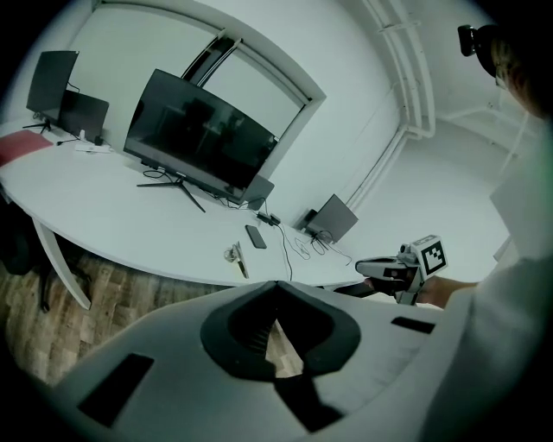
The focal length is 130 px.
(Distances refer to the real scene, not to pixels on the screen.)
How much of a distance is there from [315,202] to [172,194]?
1.180 metres

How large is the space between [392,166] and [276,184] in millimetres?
1730

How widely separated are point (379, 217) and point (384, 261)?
1579 mm

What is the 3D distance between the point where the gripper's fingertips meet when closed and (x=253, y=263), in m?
0.428

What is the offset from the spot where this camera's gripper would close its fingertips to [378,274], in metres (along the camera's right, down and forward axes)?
(0.207, 0.060, 0.107)

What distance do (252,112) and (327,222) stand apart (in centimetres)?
109.7

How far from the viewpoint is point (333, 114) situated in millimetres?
810

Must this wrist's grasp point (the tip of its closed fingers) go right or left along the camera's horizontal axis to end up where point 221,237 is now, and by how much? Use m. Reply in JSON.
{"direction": "left", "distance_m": 0.229}

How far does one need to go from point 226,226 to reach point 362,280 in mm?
1439

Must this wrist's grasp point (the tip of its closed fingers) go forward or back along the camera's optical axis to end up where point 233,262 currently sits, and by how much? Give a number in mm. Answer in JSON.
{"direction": "forward", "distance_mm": 333}

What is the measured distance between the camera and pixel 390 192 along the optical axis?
1.355 metres

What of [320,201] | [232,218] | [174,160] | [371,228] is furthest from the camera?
[371,228]

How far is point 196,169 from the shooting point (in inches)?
20.04

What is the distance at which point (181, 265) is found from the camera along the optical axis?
1.020 feet

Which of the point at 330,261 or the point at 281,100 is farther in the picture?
the point at 330,261

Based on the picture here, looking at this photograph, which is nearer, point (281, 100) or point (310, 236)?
point (281, 100)

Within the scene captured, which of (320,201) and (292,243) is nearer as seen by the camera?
(292,243)

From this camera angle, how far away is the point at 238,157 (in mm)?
541

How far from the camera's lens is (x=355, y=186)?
143.2 centimetres

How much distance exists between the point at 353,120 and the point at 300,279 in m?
1.359

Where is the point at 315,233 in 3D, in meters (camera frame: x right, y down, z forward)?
(0.395, 0.136, 1.232)

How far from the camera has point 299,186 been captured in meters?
1.083

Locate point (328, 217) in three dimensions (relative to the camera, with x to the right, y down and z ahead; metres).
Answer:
(0.481, -0.022, 1.120)

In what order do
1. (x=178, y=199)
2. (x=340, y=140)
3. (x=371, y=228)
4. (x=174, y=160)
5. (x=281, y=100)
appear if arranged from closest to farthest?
(x=174, y=160), (x=178, y=199), (x=281, y=100), (x=340, y=140), (x=371, y=228)

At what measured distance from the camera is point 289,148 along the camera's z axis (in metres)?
0.857

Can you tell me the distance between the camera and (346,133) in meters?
0.957

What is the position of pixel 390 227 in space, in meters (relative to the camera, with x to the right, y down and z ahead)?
(1.401, 0.097, 1.289)
